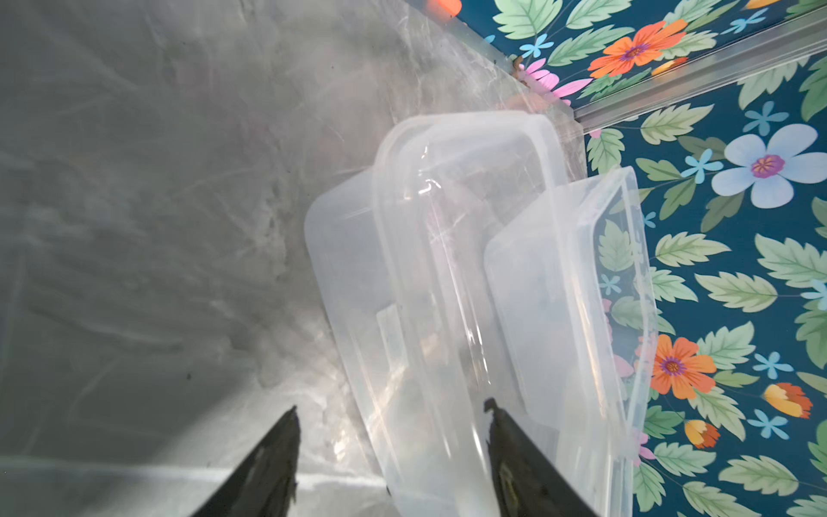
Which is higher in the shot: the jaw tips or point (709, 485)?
The jaw tips are higher in the shot.
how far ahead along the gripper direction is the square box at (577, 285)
That'd be 78 millimetres.
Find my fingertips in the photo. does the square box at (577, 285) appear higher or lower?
In the photo, the square box at (577, 285) appears higher than the fingertips.
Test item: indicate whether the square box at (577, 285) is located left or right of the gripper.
Right, that's it.
